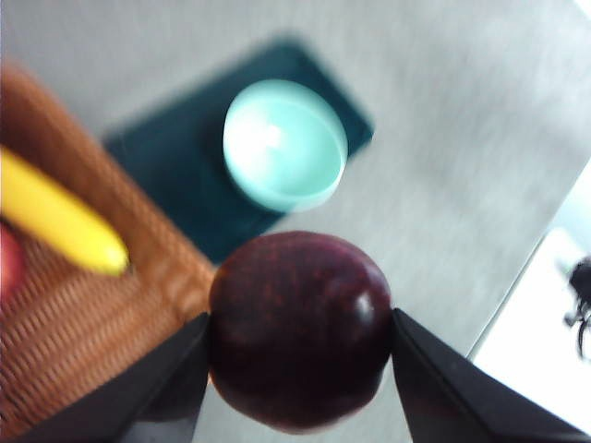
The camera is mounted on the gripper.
Question: How much further from the camera does the basket at column 84, row 342 appear to be than the plum at column 297, row 327 in m?
Answer: The camera's distance to the basket at column 84, row 342 is greater than its distance to the plum at column 297, row 327 by 0.226 m.

Question: Tell me the distance between the camera and the surface at column 564, row 424. Measure in m.
Answer: The camera sees the surface at column 564, row 424 at a depth of 0.069 m.

Question: Distance from camera to the teal bowl at column 284, row 142 minus distance to the surface at column 395, row 369: what is it in m?
Answer: The difference in camera distance, the teal bowl at column 284, row 142 minus the surface at column 395, row 369, is 0.339 m.

Question: Please report the distance between the lens and the surface at column 451, row 76. Measure in m.
Answer: The surface at column 451, row 76 sits 0.594 m from the camera.

Question: What's the camera's distance to the surface at column 7, row 125 in m?
Answer: The camera depth at the surface at column 7, row 125 is 0.343 m.

Question: Would you say the surface at column 92, row 92 lies more than 0.3 m from where the camera is? True or false?
Answer: True

